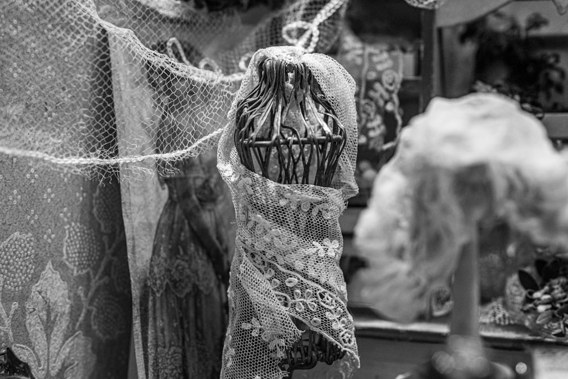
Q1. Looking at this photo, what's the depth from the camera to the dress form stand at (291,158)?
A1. Around 4.1 feet.

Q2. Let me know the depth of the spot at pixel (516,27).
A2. Around 5.3 feet.

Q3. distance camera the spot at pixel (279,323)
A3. Around 3.9 feet.

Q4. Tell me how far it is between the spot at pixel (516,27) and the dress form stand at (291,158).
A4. Around 2.0 feet.

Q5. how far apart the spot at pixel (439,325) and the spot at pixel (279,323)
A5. Around 1.5 feet.

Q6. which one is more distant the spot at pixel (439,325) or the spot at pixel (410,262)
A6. The spot at pixel (439,325).

